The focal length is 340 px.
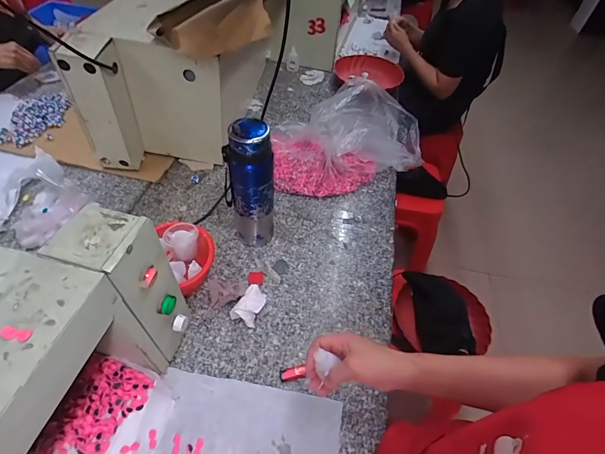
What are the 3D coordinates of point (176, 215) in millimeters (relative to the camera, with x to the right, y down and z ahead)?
(-290, -27, 788)

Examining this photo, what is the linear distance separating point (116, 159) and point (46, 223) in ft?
0.725

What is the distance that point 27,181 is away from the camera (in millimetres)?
795

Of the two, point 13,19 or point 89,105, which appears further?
point 13,19

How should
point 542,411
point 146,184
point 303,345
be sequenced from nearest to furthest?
point 542,411 → point 303,345 → point 146,184

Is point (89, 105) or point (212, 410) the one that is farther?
point (89, 105)

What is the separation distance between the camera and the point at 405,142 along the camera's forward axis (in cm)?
97.1

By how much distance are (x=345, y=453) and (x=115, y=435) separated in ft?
1.098

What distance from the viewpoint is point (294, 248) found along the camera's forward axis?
0.745 meters

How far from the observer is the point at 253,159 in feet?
1.860

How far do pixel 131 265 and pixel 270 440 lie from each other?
33.6cm

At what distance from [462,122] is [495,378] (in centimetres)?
140.2

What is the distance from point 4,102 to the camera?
1013 mm

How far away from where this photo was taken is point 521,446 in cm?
22.8

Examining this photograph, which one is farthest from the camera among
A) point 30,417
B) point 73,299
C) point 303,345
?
point 303,345

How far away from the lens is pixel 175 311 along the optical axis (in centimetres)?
54.5

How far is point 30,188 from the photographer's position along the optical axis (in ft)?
2.632

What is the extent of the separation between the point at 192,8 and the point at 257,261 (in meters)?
0.602

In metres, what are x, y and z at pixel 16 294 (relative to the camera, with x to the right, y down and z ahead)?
(-0.274, 0.064, 0.327)

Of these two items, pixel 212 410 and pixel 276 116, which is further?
pixel 276 116

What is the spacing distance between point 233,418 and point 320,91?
1013mm

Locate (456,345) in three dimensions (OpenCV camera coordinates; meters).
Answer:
(0.370, 0.285, 0.819)

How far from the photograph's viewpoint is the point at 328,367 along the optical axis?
17.25 inches
